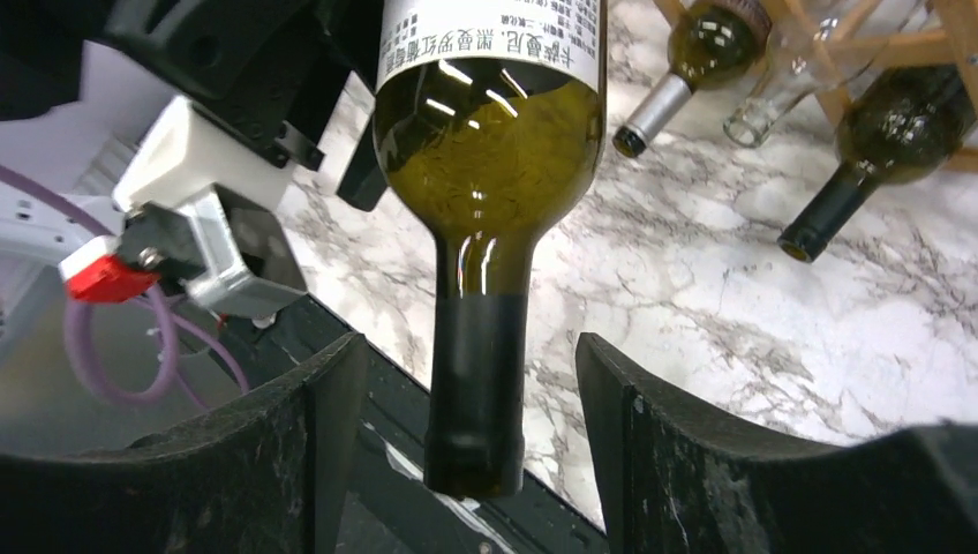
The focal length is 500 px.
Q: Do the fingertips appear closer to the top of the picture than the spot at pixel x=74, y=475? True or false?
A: True.
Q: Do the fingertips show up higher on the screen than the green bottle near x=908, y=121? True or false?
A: False.
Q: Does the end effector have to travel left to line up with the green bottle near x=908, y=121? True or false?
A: false
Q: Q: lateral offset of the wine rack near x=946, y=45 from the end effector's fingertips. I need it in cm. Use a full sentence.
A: The arm's lateral step to align the jaws with the wine rack near x=946, y=45 is 28.4 cm to the right.
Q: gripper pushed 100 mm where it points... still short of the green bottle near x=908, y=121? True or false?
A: true
